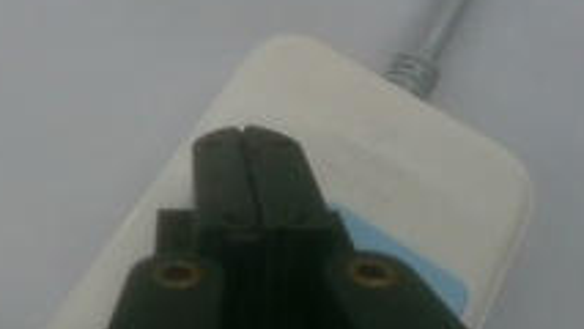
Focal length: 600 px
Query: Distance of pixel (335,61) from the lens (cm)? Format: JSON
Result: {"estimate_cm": 14.0}
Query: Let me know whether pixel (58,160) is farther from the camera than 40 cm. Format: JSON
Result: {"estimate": false}
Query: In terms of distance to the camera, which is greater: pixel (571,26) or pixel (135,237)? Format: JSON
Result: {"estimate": "pixel (571,26)"}
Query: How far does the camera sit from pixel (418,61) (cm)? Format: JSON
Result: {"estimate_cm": 15.5}
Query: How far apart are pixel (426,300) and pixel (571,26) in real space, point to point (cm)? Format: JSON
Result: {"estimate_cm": 15.0}
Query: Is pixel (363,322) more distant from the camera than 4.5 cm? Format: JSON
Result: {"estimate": true}
